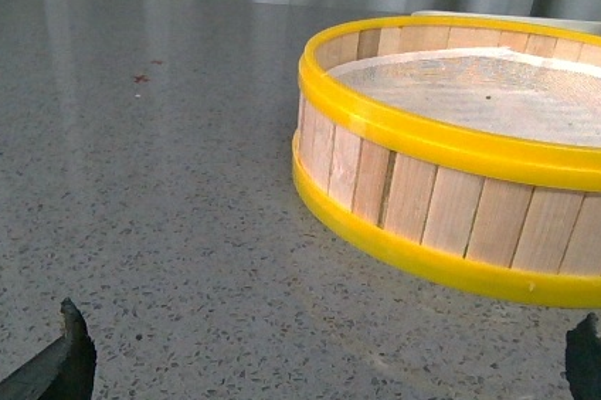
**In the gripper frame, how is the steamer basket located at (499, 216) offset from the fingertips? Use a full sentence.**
It's 3.0 inches to the right, 1.3 inches down and 4.2 inches forward.

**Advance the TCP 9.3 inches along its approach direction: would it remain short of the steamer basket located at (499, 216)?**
Nope

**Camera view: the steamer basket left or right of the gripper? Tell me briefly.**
Right!

